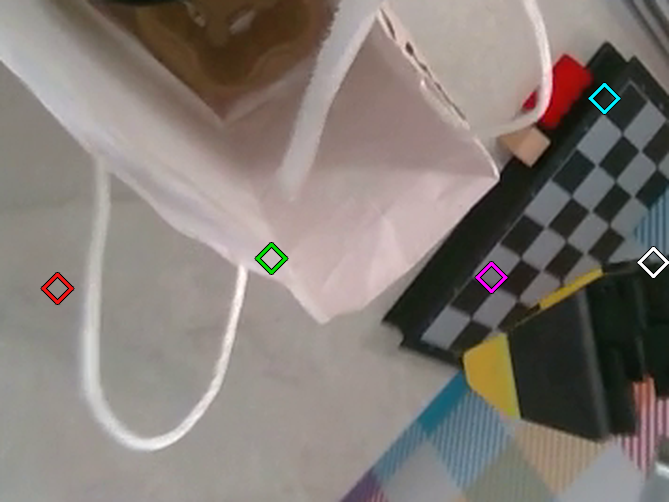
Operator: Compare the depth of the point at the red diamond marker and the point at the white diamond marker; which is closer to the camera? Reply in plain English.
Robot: Of the point at the red diamond marker and the point at the white diamond marker, nearest the camera position is the point at the white diamond marker.
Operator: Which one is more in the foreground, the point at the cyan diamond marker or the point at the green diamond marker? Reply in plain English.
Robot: Of the two, the point at the cyan diamond marker and the point at the green diamond marker, the one nearest the camera is the point at the green diamond marker.
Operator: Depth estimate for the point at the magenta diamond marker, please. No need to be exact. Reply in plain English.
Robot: The distance between the lens and the point at the magenta diamond marker is 723 millimetres.
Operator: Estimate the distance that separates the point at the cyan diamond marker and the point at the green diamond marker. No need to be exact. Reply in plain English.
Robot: Between the point at the cyan diamond marker and the point at the green diamond marker, the distance is 420 millimetres.
